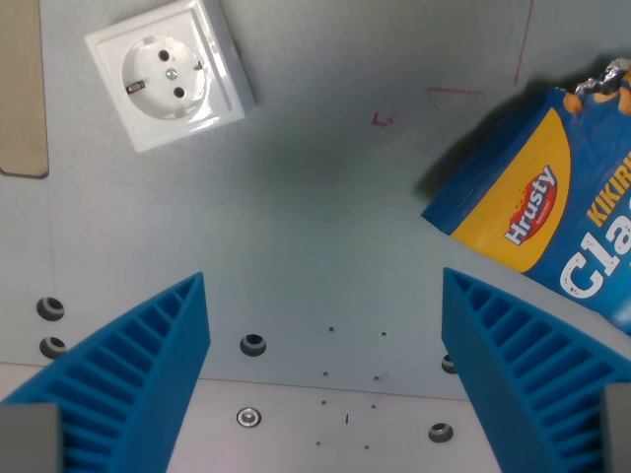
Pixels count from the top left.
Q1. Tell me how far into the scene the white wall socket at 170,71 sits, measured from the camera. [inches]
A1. The depth is 14.3 in.

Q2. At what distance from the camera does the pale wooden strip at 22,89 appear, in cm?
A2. It's about 41.1 cm away.

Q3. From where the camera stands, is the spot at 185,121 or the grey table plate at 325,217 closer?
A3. Looks like the spot at 185,121.

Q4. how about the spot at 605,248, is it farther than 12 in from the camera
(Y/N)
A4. Y

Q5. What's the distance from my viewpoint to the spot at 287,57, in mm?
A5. That's 406 mm.

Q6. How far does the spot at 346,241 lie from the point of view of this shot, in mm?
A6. Looks like 469 mm.

